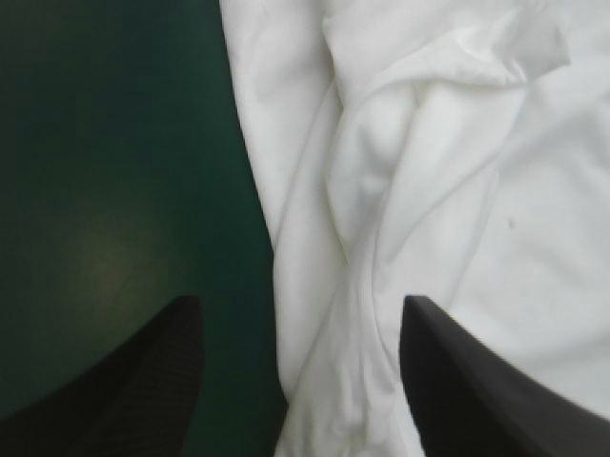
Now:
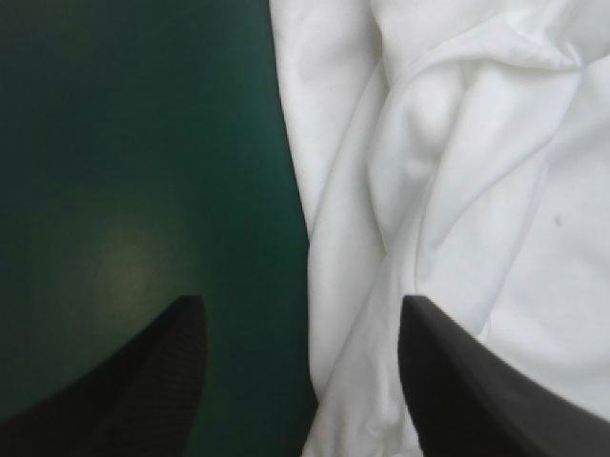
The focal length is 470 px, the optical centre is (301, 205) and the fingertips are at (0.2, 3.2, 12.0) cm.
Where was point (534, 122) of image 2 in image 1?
[482, 137]
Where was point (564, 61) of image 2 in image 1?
[510, 78]
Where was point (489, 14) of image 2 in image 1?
[437, 33]
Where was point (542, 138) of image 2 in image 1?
[491, 153]
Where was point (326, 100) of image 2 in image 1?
[283, 117]
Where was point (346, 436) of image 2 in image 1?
[314, 436]
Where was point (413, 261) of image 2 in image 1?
[370, 274]
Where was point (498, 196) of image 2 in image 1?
[450, 208]
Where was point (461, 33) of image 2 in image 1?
[410, 54]
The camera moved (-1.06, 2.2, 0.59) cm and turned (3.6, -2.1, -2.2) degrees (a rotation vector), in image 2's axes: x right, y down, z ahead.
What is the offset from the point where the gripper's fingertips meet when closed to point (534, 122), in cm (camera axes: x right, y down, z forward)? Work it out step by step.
In image 1: (482, 137)
Lens distortion: small
Without the rotation = (482, 137) rotated by (-3.6, 2.1, 2.2) degrees = (503, 173)
Parallax in y = 173 − 122 = 51 px
Pixels from centre = 173 − 205 = -32 px
Depth = (focal length × move down − pixels from centre × move ahead) / parallax = (470 × 2.2 − (-32) × 0.59) / 51 = (1034 − (-18.88)) / 51 = 1052.88 / 51 = 20.6 cm
Right of the camera = (x − centre x) × depth / focal length = (534 − 301) × 20.6 / 470 = 10.2 cm
Down from the camera = (y − centre y) × depth / focal length = (122 − 205) × 20.6 / 470 = -3.6 cm
Offset = (right, down, depth) − fingertips = (10.2, -3.6, 20.6) − (0.2, 3.2, 12.0) = (10.0, -6.8, 8.6) cm
Between the fingers? no
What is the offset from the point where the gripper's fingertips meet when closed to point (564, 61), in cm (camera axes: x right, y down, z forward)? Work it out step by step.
In image 1: (510, 78)
Lens distortion: small
Without the rotation = (510, 78) rotated by (-3.6, 2.1, 2.2) degrees = (532, 116)
Parallax in y = 116 − 61 = 55 px
Pixels from centre = 116 − 205 = -89 px
Depth = (focal length × move down − pixels from centre × move ahead) / parallax = (470 × 2.2 − (-89) × 0.59) / 55 = (1034 − (-52.51)) / 55 = 1086.51 / 55 = 19.8 cm
Right of the camera ≈ 10.9 cm
Down from the camera ≈ -6.0 cm
Offset = (right, down, depth) − fingertips = (10.9, -6.0, 19.8) − (0.2, 3.2, 12.0) = (10.7, -9.2, 7.8) cm
Between the fingers? no
